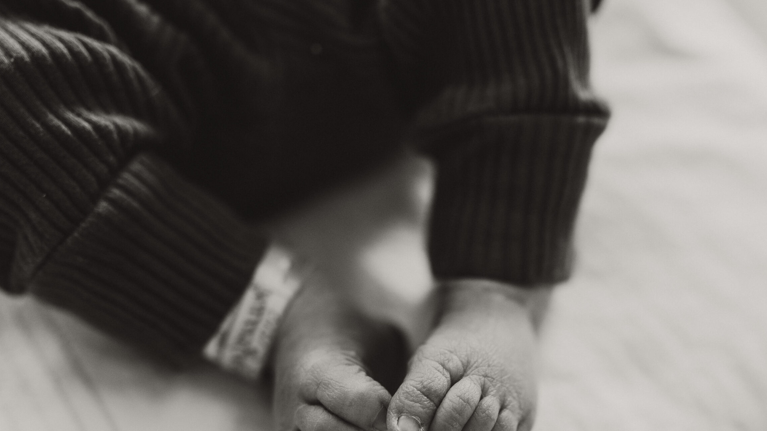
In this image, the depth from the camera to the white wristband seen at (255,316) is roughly twenty-nine centimetres.
